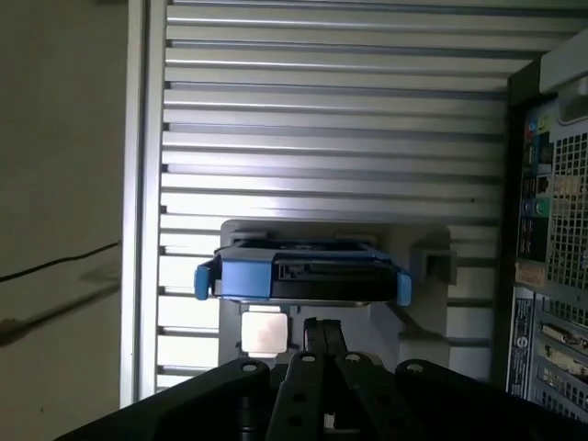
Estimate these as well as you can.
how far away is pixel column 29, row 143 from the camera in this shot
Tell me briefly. Maybe 115.8 cm.
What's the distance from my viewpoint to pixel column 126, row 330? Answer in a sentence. That's 35.4 cm.
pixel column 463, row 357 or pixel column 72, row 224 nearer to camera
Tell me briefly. Pixel column 463, row 357.
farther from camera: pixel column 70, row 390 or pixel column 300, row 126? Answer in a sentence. I think pixel column 70, row 390.
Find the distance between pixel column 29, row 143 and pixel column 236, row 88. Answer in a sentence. The distance is about 114.4 cm.
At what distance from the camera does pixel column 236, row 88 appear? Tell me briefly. Somewhere near 34.5 cm.
